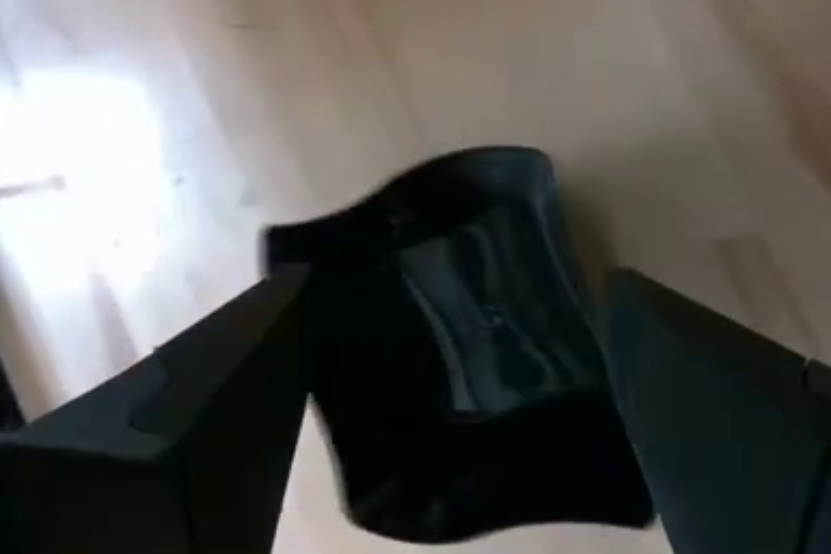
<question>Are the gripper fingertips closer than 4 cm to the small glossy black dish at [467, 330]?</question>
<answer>No</answer>
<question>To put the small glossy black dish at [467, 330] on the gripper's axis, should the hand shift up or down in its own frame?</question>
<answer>Down</answer>
